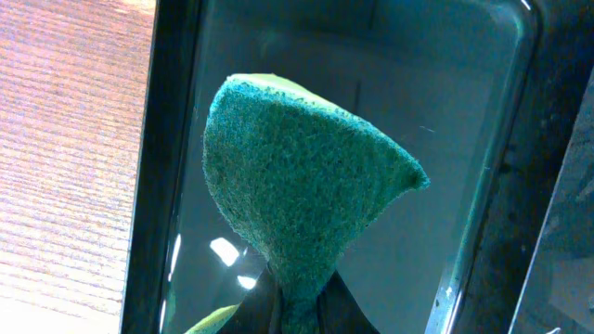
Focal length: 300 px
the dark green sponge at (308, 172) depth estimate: 8 centimeters.
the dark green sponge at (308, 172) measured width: 5 centimeters.
